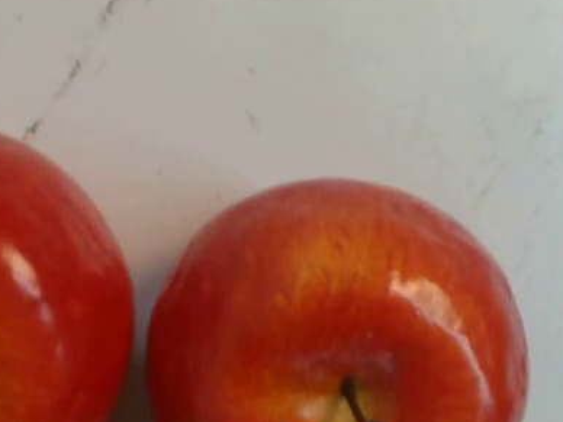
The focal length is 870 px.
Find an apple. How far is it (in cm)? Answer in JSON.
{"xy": [335, 306], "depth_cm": 16.1}
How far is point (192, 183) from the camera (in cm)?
21.7
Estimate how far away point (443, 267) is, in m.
0.166
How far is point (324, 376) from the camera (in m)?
0.165
